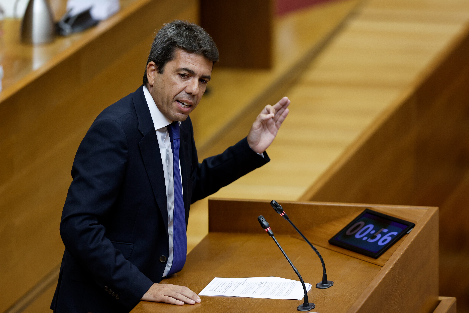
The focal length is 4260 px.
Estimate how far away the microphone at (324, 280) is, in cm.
1089.4
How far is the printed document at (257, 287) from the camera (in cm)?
1089.1
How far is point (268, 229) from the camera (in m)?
10.74
